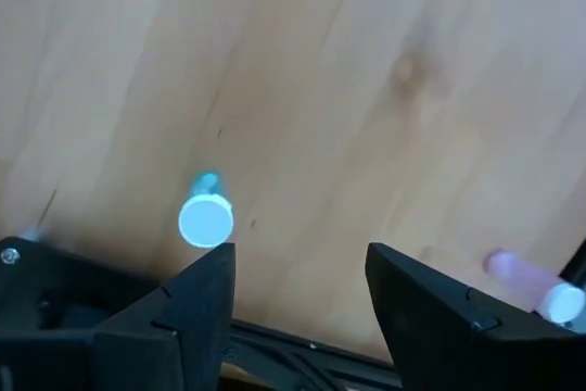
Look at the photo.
How far forward of the tool tip is the white-topped bottle at (207, 221), along the tool axis (centimetres)? Just the number.

6.2

Looking at the image, how far left or right of the fingertips is the white-topped bottle at (207, 221) (centimetres)? Just the number. Positive means left.

+4.0

